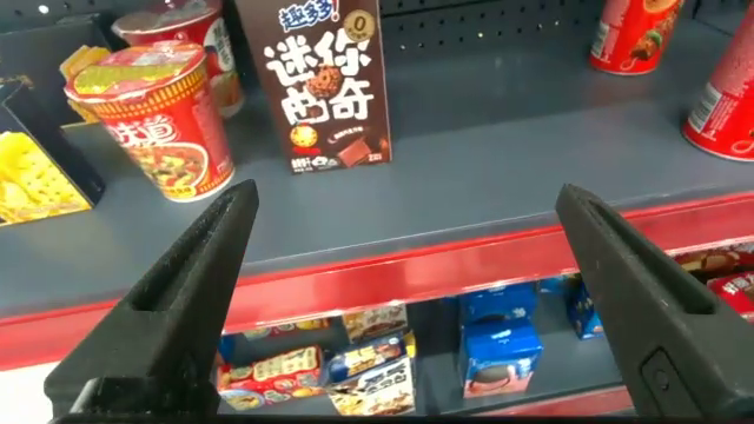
Question: Passing an item from the spot of the chips can at pixel (143, 88) to the spot of the red can at pixel (637, 22), which image direction does it move: right or left? Format: JSON
Answer: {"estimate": "right"}

Question: To stretch a string straight from the camera to one object, which needs the shorter string, the red can at pixel (637, 22) or the chips can at pixel (143, 88)? Format: JSON
Answer: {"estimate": "the chips can"}

Question: Does the left side of the frame lie nearer to the chips can at pixel (143, 88) than the right side does? Format: JSON
Answer: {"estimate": "yes"}

